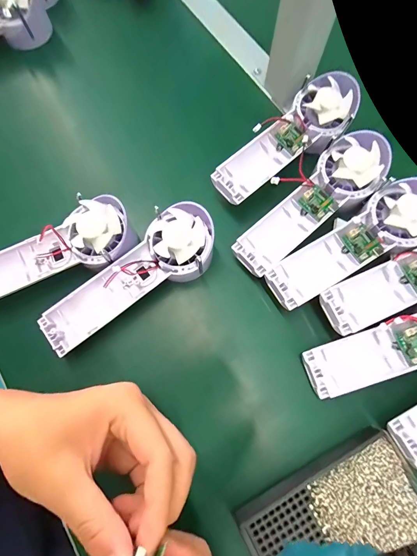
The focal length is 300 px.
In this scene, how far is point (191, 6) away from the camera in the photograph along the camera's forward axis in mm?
493

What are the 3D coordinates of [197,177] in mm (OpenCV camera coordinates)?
(-29, -250, 747)

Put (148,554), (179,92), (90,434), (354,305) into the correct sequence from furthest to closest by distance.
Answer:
1. (179,92)
2. (354,305)
3. (90,434)
4. (148,554)

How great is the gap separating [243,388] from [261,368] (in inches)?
1.05

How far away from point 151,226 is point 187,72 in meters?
0.429

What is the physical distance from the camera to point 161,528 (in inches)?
6.11

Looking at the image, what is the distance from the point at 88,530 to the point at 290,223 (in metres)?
0.275

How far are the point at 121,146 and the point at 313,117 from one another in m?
0.389

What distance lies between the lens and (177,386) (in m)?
0.304

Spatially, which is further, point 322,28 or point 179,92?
point 179,92

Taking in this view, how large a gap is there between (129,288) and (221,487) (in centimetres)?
20.0

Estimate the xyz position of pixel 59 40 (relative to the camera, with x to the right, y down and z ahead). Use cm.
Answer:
(-20.4, -32.5, 41.2)

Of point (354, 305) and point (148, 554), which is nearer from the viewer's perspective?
point (148, 554)

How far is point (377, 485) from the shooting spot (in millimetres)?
234

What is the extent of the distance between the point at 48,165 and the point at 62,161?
2.5 cm

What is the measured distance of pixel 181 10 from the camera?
450 mm

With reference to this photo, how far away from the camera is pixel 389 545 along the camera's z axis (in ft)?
0.724

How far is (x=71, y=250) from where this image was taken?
0.283 metres

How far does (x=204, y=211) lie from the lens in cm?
26.6

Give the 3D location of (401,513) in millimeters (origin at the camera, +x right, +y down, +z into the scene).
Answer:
(146, 177, 227)

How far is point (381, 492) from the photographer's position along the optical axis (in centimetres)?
23.2

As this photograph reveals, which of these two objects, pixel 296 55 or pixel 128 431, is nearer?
pixel 128 431

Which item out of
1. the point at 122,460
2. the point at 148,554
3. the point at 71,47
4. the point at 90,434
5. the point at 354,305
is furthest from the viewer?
the point at 71,47
